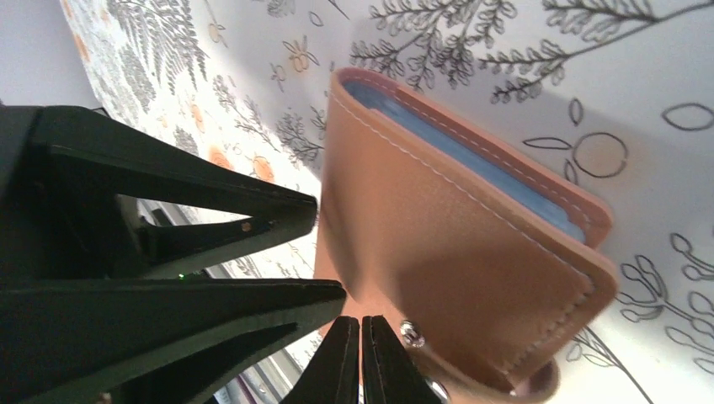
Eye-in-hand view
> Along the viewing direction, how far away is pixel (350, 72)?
9.2 cm
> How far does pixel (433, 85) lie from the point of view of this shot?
8.9 cm
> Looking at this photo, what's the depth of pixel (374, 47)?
9.7 cm
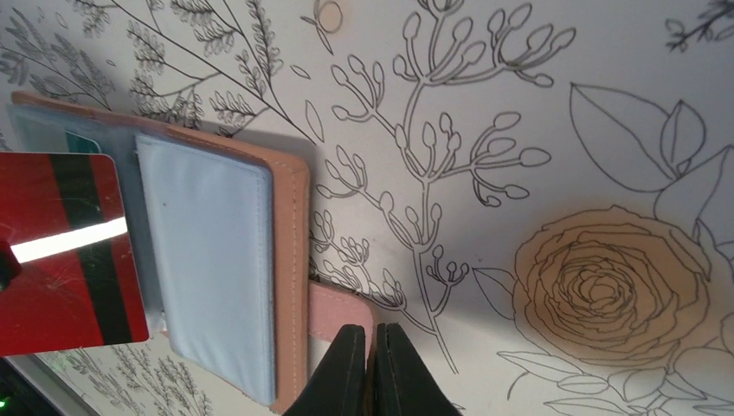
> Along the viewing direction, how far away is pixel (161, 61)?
12.1 cm
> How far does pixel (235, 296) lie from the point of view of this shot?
13.0 cm
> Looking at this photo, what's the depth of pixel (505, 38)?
7.3 cm
